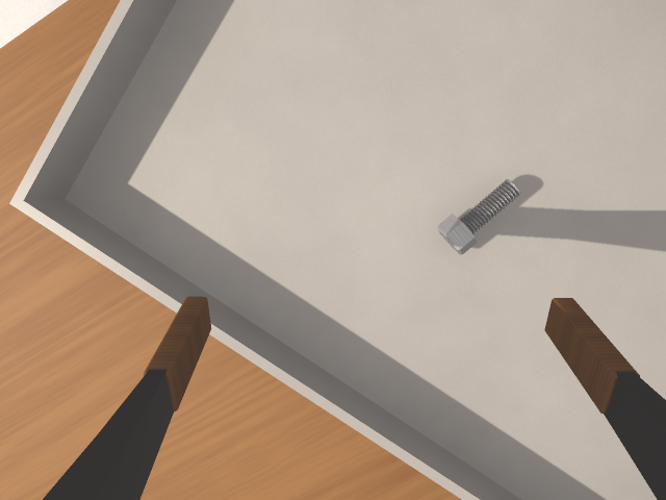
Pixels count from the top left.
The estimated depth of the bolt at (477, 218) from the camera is 17.0 centimetres.
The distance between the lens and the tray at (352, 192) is 18.0 centimetres.
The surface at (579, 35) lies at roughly 16.9 centimetres from the camera.
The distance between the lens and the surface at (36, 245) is 19.3 centimetres.
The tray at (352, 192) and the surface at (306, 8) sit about 6.9 centimetres from each other.
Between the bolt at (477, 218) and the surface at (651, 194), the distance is 6.7 centimetres.
